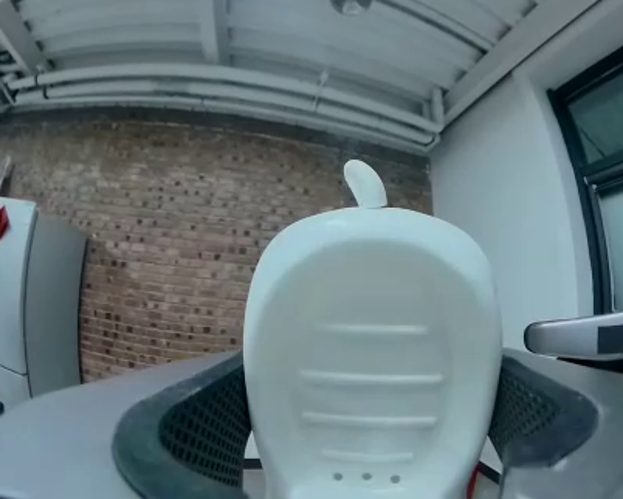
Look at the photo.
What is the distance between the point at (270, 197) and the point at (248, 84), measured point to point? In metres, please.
0.77m
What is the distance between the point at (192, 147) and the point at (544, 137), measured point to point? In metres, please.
2.22m
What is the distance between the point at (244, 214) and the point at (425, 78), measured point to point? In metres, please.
1.69m
